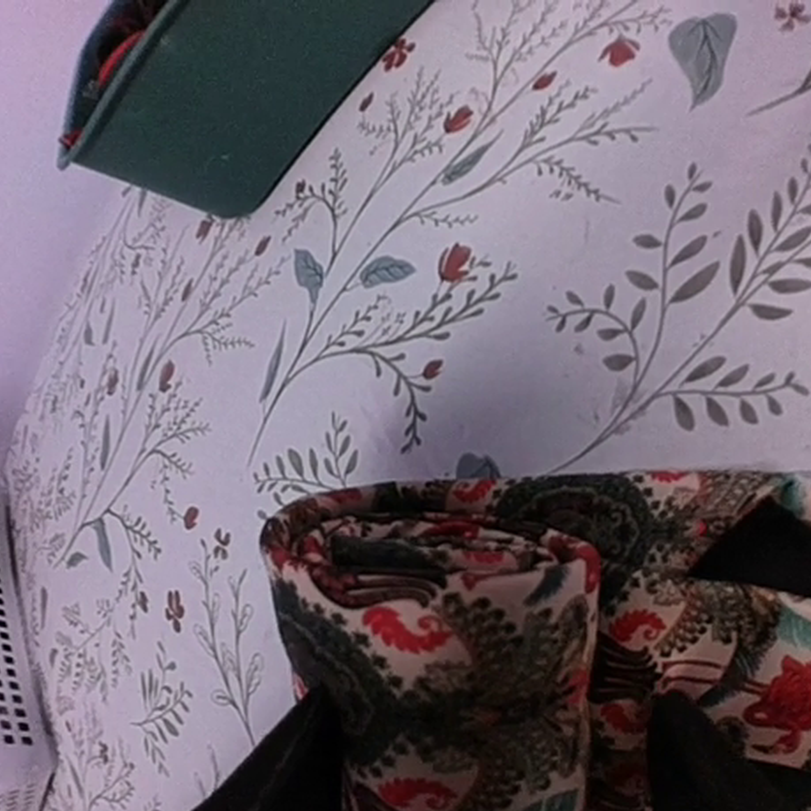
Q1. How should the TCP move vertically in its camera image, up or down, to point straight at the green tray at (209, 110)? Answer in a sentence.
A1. In the wrist camera frame, the gripper points at the green tray by going up.

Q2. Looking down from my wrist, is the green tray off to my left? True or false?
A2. true

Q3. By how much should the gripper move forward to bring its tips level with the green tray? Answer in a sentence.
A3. In the pointing direction, the distance still to close between the jaws and the green tray is 14.8 centimetres.

